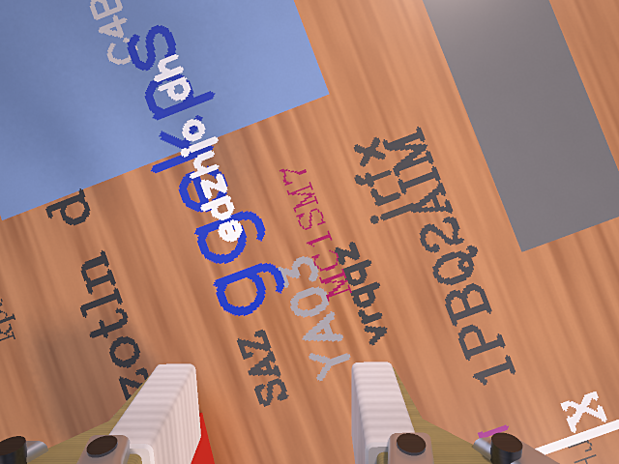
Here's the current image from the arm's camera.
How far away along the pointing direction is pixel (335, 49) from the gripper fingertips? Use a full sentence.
Depth-wise, along the approach, pixel (335, 49) lies in front of the fingers by 3.0 inches.
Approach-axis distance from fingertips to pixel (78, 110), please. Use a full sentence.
To be level with pixel (78, 110), the gripper must still advance 3.0 inches.
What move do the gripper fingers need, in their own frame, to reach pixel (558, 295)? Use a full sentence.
The arm brings its fingertips to pixel (558, 295) by translating the gripper 3.7 inches to the right, 0.2 inches up and 2.1 inches forward.
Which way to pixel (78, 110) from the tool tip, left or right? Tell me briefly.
To center on pixel (78, 110), the arm must translate left.
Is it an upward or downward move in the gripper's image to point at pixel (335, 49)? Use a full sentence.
In the gripper's camera frame, the direction toward pixel (335, 49) is up.
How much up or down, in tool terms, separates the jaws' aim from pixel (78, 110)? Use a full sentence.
On the wrist cam picture, pixel (78, 110) is away from where the fingers aim, vertically, by 2.8 inches up.
